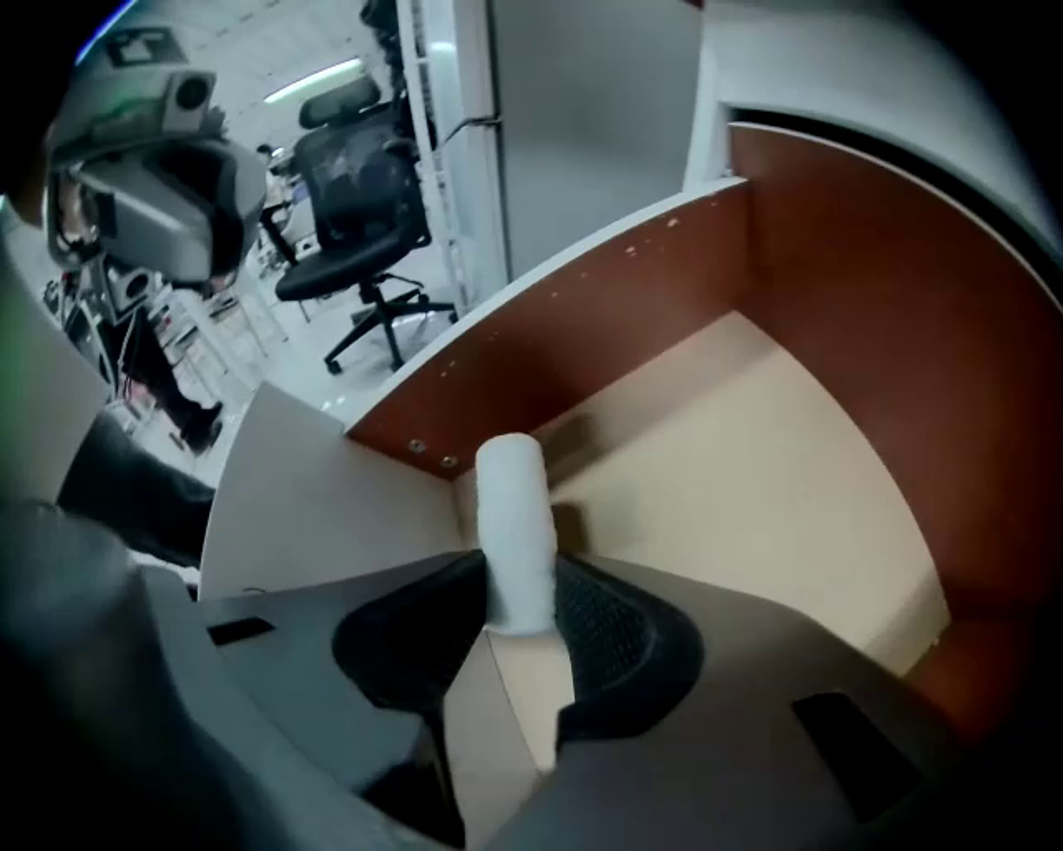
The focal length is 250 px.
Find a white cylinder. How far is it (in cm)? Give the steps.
Location: (515, 521)
Opposite edges: (478, 538), (553, 531)
Apparent span = sqrt((553 - 478)**2 + (538 - 531)**2) = 75 px
True span ~ 3.3 cm
Distance from the camera = focal length * true span / apparent span = 250 * 3.3 / 75 = 11.0 cm
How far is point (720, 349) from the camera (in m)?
0.145
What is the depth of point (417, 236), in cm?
70.7
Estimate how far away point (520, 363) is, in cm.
13.5
